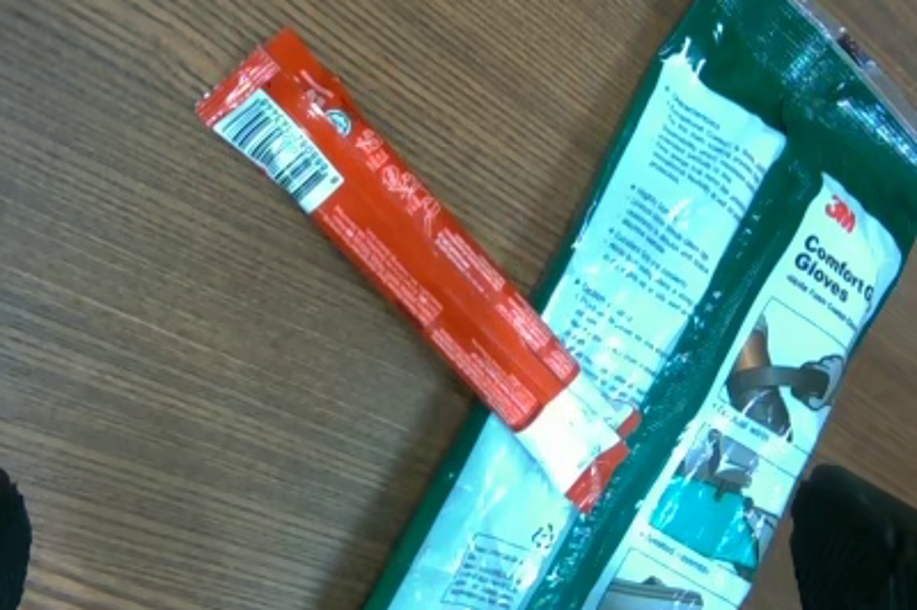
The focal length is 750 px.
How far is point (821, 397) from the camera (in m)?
0.257
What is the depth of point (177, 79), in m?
0.186
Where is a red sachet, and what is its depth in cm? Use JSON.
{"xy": [393, 230], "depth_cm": 19.9}
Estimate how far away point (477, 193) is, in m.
0.220
